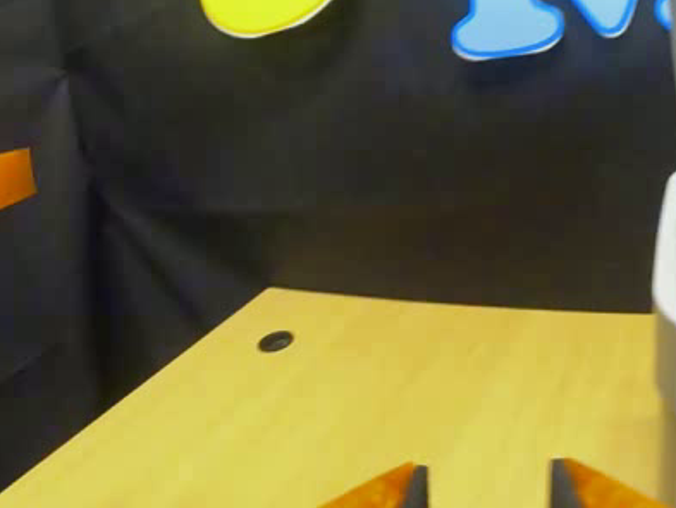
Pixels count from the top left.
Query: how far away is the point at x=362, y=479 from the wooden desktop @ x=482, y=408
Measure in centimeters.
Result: ~14.9 centimeters.
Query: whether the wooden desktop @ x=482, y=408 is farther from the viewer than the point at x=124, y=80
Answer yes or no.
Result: No.
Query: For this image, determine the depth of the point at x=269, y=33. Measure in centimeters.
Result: ~66.2 centimeters.
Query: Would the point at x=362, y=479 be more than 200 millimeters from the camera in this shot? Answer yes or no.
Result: Yes.
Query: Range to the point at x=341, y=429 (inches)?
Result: ~21.8 inches.
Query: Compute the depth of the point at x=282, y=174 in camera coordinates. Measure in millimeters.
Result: ~775 millimeters.
